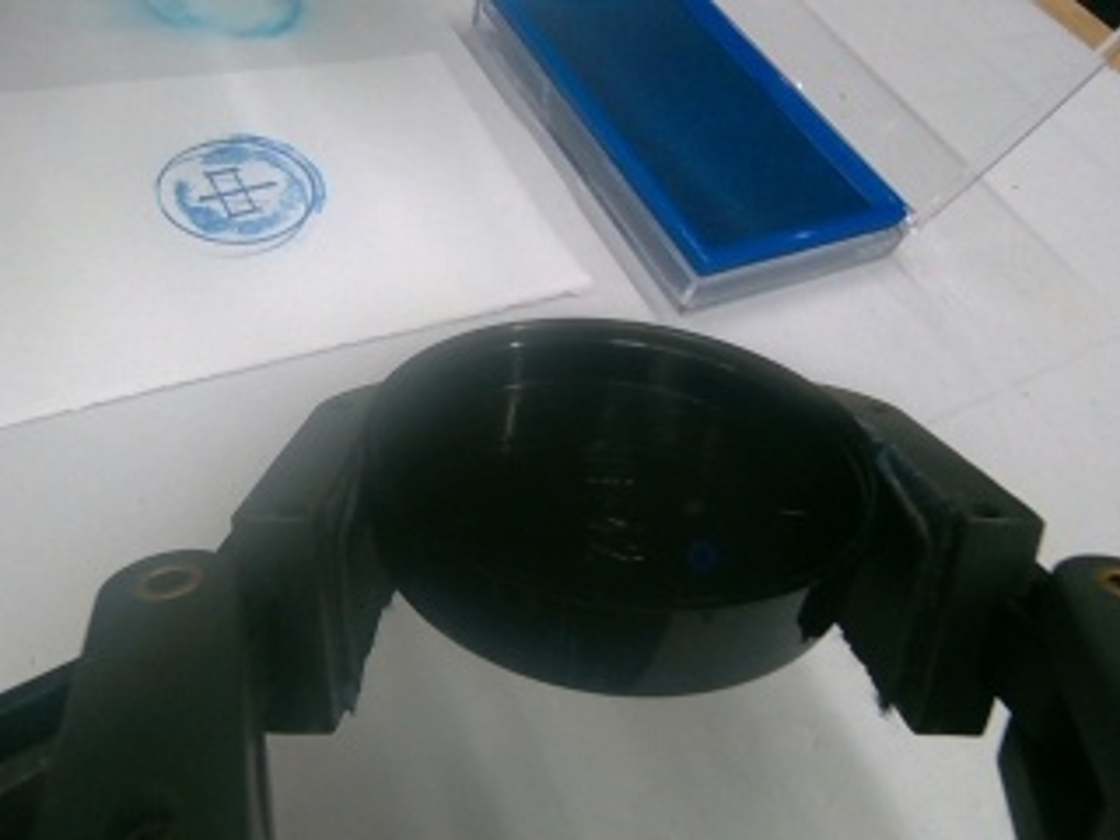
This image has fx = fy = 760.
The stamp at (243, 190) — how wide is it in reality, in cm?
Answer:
About 4.1 cm, judging by the image.
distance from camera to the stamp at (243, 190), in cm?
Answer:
Its depth is about 19.8 cm.
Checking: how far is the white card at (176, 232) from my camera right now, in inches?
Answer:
It's about 7.3 in away.
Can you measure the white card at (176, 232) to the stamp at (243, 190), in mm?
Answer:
Roughly 22 mm.
